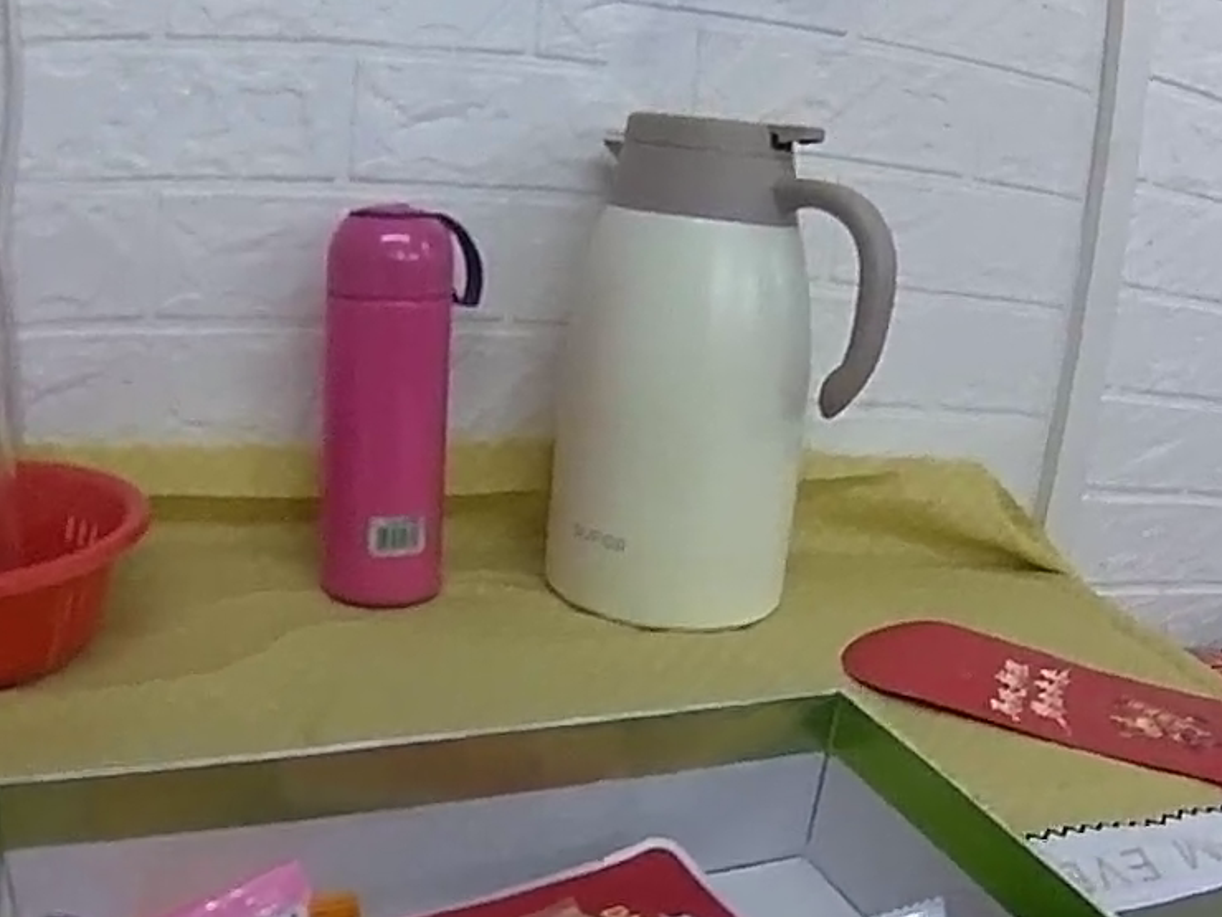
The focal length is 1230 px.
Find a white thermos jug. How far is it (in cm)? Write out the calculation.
Location: (681, 374)
Endpoints: (672, 626), (766, 124)
Span in the image = sqrt((766 - 672)^2 + (626 - 124)^2) = 511 px
Real span ≈ 25.8 cm
Distance from the camera = focal length * real span / span in the image = 1230 * 25.8 / 511 = 62.1 cm
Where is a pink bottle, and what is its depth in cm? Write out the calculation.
Location: (397, 293)
Endpoints: (392, 605), (407, 207)
Span in the image = sqrt((407 - 392)^2 + (605 - 207)^2) = 398 px
Real span ≈ 20.1 cm
Distance from the camera = focal length * real span / span in the image = 1230 * 20.1 / 398 = 62.1 cm
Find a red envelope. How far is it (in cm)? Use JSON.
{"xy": [938, 665], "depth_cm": 59.7}
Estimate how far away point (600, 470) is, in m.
0.620
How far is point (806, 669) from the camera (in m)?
0.595
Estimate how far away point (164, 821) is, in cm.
34.1
